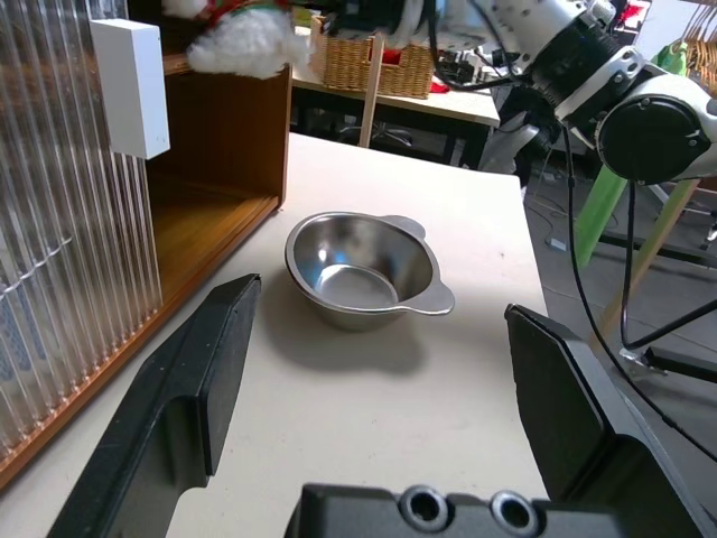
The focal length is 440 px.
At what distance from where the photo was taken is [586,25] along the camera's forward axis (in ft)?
0.960

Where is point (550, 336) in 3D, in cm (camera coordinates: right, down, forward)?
(3.9, 1.3, 9.0)

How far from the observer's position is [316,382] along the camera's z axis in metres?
0.279

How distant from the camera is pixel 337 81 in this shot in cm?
101.3

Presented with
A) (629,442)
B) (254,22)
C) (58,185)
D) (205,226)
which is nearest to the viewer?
(629,442)

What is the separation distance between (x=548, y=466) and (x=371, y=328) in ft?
0.784

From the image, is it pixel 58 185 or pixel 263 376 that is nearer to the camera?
pixel 58 185

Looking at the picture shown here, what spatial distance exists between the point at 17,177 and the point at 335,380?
195 millimetres

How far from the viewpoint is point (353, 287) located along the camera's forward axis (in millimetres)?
366

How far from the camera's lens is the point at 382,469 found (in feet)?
0.765

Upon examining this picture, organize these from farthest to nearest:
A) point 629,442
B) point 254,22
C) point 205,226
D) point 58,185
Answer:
point 205,226
point 254,22
point 58,185
point 629,442

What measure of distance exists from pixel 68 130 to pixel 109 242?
0.199 ft

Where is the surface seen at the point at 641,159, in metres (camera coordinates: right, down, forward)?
(0.190, -0.075, 0.293)

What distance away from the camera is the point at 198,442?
0.235 ft

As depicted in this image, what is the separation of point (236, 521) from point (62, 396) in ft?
0.341

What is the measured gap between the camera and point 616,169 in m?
0.304

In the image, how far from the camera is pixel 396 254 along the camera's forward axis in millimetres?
374

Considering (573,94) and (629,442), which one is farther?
(573,94)

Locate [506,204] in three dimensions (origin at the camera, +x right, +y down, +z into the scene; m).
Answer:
(0.192, -0.086, 0.569)

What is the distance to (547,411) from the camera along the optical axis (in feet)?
0.288

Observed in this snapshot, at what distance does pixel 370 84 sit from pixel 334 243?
66.4cm

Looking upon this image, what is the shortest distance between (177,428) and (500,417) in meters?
0.246

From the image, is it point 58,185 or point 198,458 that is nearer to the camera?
point 198,458
